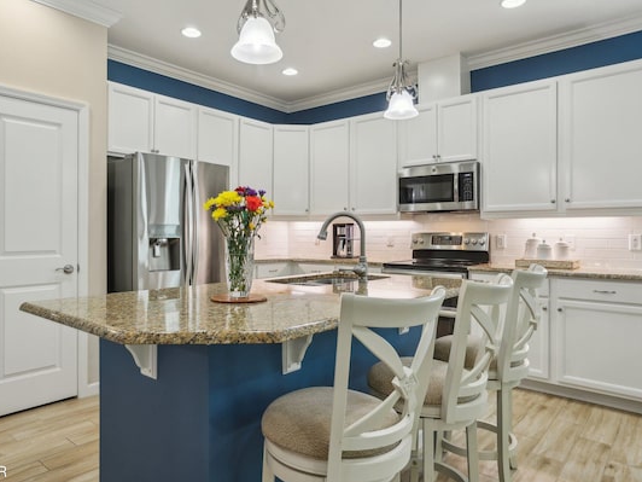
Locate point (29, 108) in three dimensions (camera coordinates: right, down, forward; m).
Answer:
(-1.94, -0.88, 2.97)

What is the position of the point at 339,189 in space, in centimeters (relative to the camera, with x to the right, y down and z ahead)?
(19, -55, 495)

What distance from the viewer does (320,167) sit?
5083mm

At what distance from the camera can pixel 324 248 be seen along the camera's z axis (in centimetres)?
550

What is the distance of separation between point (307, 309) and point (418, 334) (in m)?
1.18

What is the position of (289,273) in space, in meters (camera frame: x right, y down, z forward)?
(-0.36, 0.36, 5.07)

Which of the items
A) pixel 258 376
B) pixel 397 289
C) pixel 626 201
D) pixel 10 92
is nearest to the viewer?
pixel 258 376

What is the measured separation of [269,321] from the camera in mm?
1396

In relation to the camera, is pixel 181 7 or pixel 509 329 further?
pixel 181 7

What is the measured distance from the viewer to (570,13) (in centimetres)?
355

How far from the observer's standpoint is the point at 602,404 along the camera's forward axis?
3374 millimetres

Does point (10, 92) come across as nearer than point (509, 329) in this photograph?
No

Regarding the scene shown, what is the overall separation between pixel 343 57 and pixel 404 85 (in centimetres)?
188

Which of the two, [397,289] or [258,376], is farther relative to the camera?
[397,289]

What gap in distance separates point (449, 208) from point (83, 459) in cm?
330

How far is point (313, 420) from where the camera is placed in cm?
134

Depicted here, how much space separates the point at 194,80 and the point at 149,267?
2269mm

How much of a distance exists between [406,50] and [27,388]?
3997mm

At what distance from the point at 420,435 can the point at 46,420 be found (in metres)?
2.29

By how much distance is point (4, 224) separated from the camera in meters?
2.87

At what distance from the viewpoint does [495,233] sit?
4.28 metres

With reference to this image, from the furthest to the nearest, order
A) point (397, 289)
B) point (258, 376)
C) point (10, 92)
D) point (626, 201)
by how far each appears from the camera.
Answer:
point (626, 201), point (10, 92), point (397, 289), point (258, 376)

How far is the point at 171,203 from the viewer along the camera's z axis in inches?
139
